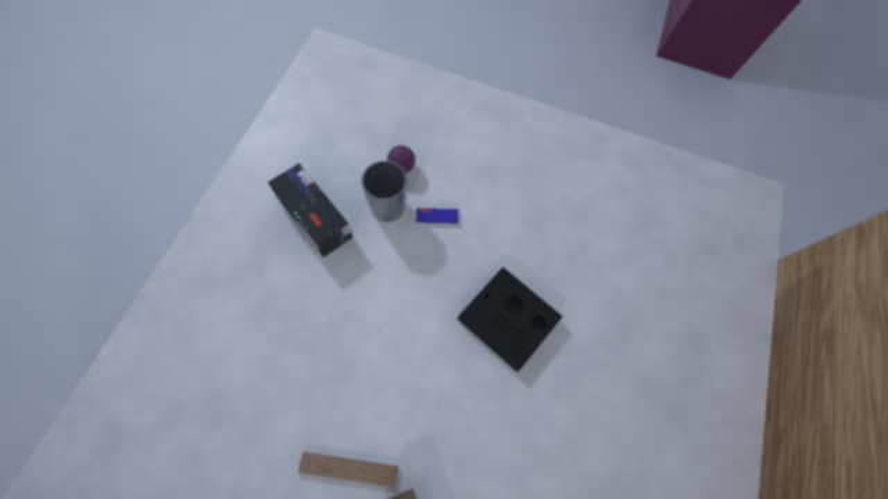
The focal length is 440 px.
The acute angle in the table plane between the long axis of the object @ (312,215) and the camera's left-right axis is 50 deg.
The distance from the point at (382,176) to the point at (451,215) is 11 cm.
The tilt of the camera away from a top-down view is 22 deg.
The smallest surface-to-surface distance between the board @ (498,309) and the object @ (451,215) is 9 cm.
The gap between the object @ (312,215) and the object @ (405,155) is 10 cm.
